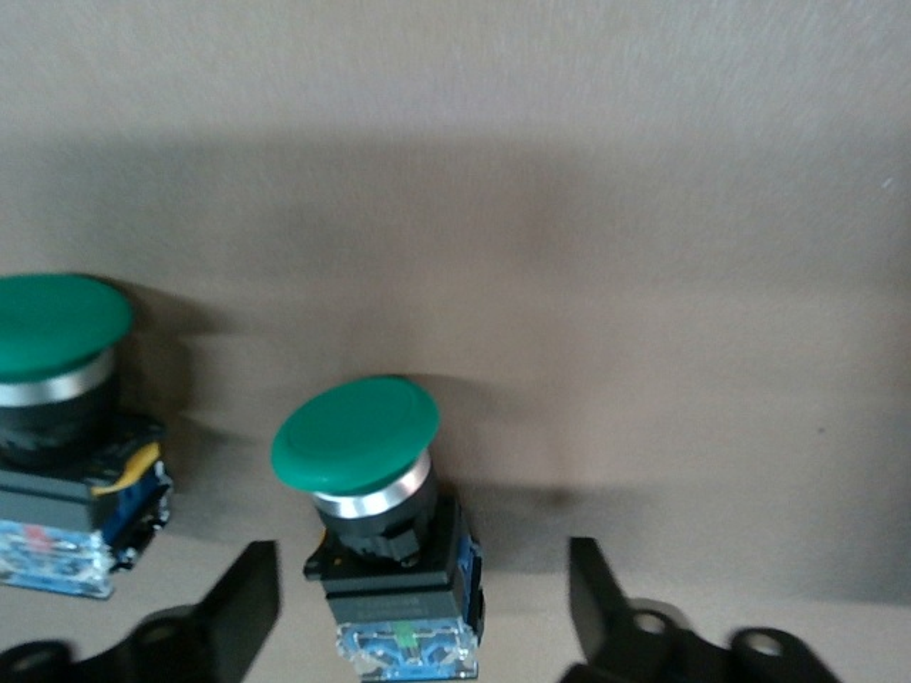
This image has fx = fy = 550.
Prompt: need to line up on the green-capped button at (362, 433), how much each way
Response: 1.1 cm to the left, then 4.7 cm up

